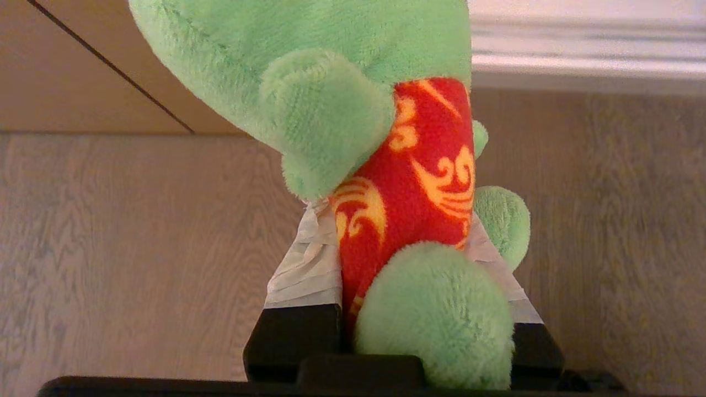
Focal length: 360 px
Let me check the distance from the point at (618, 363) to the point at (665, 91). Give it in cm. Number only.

56.5

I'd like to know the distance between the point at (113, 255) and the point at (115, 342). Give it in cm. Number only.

17.2

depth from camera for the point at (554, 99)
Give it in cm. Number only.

76.0

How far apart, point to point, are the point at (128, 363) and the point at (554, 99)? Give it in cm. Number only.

102.7

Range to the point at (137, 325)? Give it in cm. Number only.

70.6

